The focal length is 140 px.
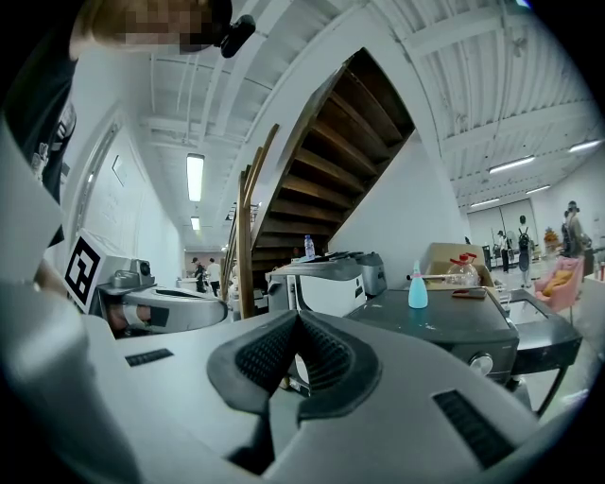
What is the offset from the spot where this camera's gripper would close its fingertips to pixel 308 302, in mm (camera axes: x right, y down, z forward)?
(46, 327, 723)

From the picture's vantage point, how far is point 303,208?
1.694 meters

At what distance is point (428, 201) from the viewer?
131.5 centimetres

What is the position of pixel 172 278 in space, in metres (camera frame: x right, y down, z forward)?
(-3.356, 0.998, 2.869)

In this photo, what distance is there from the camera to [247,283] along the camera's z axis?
1616 mm

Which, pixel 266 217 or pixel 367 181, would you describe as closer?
pixel 266 217

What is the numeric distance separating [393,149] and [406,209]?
0.806 metres

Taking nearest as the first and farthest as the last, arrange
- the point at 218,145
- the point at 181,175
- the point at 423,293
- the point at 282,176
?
the point at 423,293, the point at 282,176, the point at 218,145, the point at 181,175

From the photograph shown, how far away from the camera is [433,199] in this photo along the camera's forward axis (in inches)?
50.31

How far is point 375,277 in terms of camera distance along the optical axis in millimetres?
1346

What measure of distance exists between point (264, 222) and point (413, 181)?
6.065ft

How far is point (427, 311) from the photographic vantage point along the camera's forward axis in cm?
41.9

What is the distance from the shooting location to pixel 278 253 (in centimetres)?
216.9

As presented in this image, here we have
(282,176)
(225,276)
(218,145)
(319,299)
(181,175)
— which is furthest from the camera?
(225,276)

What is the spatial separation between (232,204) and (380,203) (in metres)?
3.004

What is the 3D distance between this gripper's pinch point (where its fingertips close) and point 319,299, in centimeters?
75.9

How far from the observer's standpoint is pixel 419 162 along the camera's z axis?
52.69 inches

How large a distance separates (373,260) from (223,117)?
202.4cm

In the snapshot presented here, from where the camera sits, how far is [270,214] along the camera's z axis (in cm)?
162.4

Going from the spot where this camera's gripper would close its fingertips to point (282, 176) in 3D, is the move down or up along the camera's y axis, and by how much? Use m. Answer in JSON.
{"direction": "up", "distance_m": 0.605}

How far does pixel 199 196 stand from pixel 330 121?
2184 mm

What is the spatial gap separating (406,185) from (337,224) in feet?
3.693

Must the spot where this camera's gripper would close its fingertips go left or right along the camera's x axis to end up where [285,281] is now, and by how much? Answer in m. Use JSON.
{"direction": "left", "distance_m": 0.114}

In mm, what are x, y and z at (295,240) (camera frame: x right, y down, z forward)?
(-102, 10, 2097)

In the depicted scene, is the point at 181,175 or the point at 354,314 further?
the point at 181,175

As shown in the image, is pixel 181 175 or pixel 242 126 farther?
pixel 181 175

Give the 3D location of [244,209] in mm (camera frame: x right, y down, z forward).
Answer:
(-747, -393, 1742)
